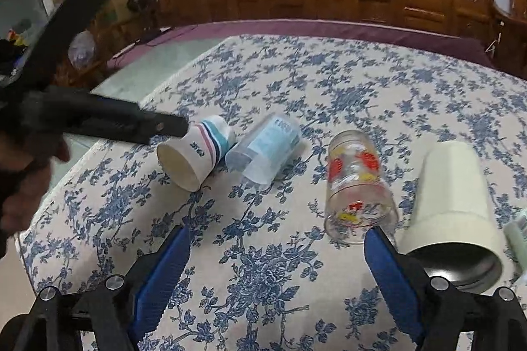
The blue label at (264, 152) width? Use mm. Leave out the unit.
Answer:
41
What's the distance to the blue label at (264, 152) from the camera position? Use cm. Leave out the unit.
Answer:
26.7
